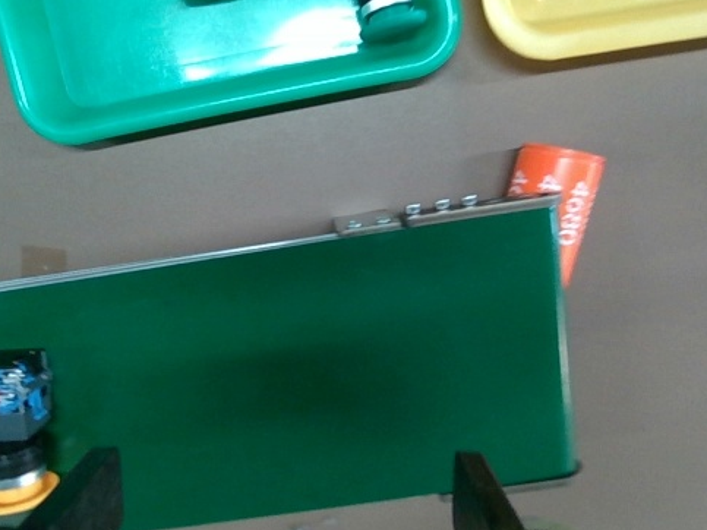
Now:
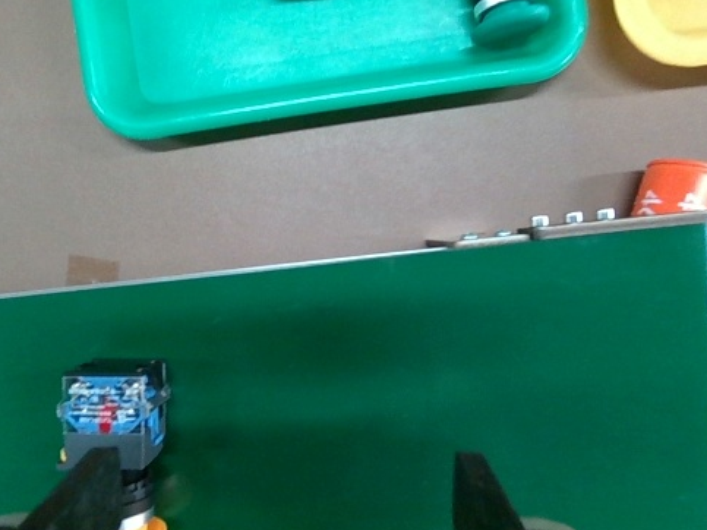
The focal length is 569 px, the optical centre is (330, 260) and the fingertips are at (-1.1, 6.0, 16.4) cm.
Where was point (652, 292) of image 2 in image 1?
[505, 267]
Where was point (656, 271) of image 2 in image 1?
[508, 250]
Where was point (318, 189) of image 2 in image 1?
[236, 177]
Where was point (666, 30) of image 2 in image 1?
[530, 26]
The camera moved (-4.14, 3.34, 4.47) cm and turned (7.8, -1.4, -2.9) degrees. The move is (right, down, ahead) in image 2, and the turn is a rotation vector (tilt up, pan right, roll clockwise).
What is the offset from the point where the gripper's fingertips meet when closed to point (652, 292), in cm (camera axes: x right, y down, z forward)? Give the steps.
Same point in image 1: (505, 267)
Lens distortion: small
Corrected for the turn = (505, 267) rotated by (-7.8, 1.4, 2.9) degrees = (520, 355)
Shift in x = 520 - 652 = -132 px
Pixels from centre = 520 - 330 = 190 px
Depth = (focal length * move right - pixels from centre * move ahead) / shift = (569 * (-4.14) - 190 * 4.47) / (-132) = (-2355.66 - 849.3) / (-132) = -3204.96 / (-132) = 24.3 cm
Right of the camera: about 13.9 cm
Down from the camera: about 1.4 cm
From the fingertips = (right, down, depth) - fingertips = (13.9, 1.4, 24.3) - (-1.1, 6.0, 16.4) = (15.0, -4.6, 7.9) cm
Between the fingers? no
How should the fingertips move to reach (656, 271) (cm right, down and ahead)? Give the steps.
Same point in image 1: (508, 250)
Lens distortion: small
Corrected for the turn = (508, 250) rotated by (-7.8, 1.4, 2.9) degrees = (523, 338)
Shift in x = 523 - 656 = -133 px
Pixels from centre = 523 - 330 = 193 px
Depth = (focal length * move right - pixels from centre * move ahead) / shift = (569 * (-4.14) - 193 * 4.47) / (-133) = (-2355.66 - 862.71) / (-133) = -3218.37 / (-133) = 24.2 cm
Right of the camera = (x - centre x) * depth / focal length = (656 - 330) * 24.2 / 569 = 13.9 cm
Down from the camera = (y - centre y) * depth / focal length = (271 - 260) * 24.2 / 569 = 0.5 cm
From the fingertips = (right, down, depth) - fingertips = (13.9, 0.5, 24.2) - (-1.1, 6.0, 16.4) = (15.0, -5.5, 7.8) cm
Between the fingers? no
